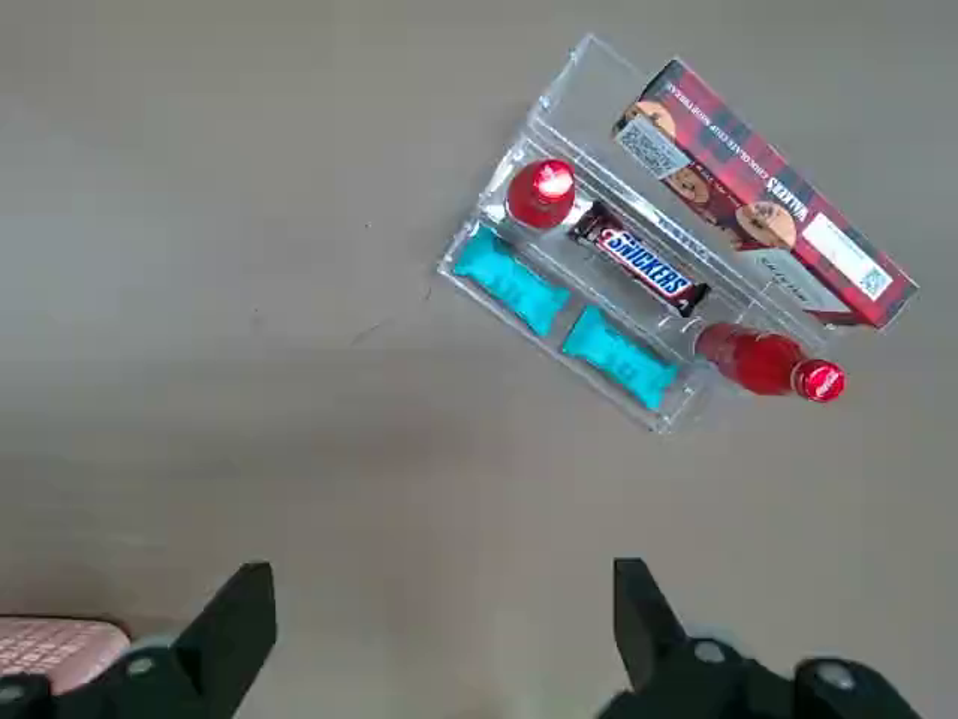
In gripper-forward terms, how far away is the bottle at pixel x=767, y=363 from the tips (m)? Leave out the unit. 0.295
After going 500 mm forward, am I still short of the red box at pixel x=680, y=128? No.
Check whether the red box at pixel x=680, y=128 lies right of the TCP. Yes.
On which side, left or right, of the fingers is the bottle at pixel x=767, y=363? right
